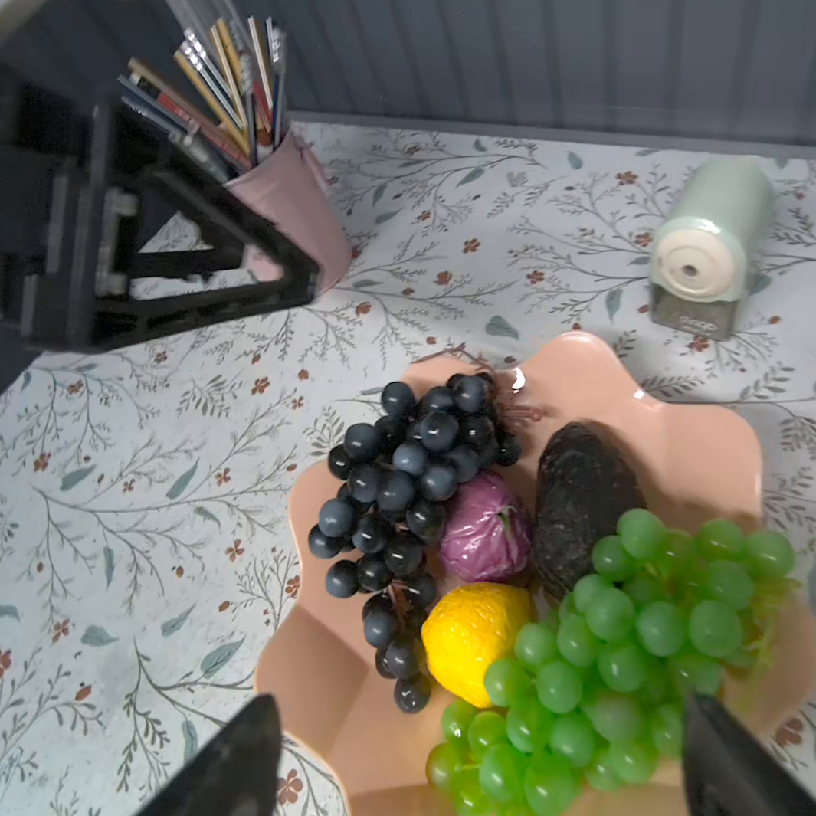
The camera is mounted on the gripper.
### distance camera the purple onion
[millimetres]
262 millimeters.

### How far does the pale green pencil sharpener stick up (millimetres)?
88 millimeters.

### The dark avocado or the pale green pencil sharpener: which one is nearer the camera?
The dark avocado.

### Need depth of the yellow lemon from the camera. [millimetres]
239 millimeters.

